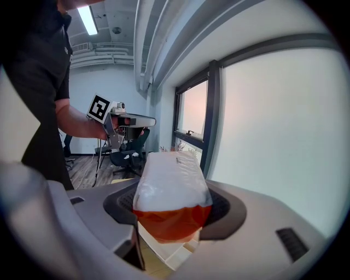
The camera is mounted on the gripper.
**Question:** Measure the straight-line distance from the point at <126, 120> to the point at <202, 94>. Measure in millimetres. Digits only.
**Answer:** 999

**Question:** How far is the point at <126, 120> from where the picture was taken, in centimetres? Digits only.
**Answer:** 18.7

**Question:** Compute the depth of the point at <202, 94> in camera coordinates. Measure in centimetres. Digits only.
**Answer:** 91.7

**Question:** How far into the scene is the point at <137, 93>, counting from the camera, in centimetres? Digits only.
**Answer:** 211.2

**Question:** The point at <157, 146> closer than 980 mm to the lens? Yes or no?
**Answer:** No.

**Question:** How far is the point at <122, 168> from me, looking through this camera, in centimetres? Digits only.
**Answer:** 171.3

